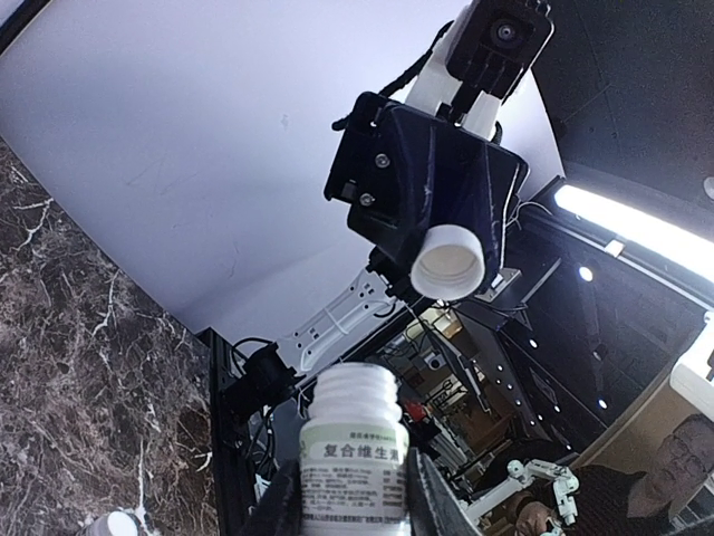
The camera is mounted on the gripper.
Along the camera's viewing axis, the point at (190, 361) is 608 millimeters out.
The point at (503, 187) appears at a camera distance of 154 millimeters.
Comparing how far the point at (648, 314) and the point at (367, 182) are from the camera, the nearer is the point at (367, 182).
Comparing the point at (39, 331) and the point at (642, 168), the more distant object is the point at (642, 168).
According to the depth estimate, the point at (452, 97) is 180 millimeters from the camera.
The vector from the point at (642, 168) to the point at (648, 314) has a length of 1487 millimeters.
